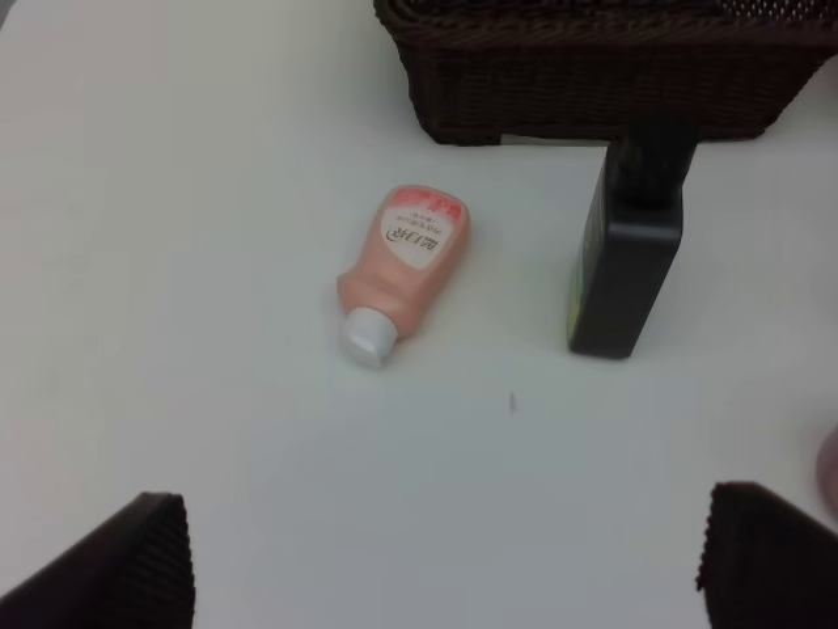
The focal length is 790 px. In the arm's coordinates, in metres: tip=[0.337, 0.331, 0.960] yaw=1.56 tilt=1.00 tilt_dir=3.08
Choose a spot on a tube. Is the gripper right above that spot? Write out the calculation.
Tube: pixel (403, 269)
Going straight down, the gripper lands: below the image
Offset right in the image ≈ 0.005 m
Offset up in the image ≈ 0.218 m
Image right, in the arm's axes = (cos(yaw), sin(yaw)) = (cos(1.56), sin(1.56)) = (0.011, 1.000)
Image up, in the arm's axes = (-sin(yaw), cos(yaw)) = (-1.000, 0.011)
Move = offset right × image right + offset up × image up = 0.005 × (0.011, 1.000) + 0.218 × (-1.000, 0.011) = (-0.218, 0.007) m
Target = tip + move = (0.337, 0.331) + (-0.218, 0.007) = (0.119, 0.338) m
Length of the move = √((-0.218)² + 0.007²) = 0.218 m
Lined up (within 0.02 m)? 0.218 ≥ 0.02, so no
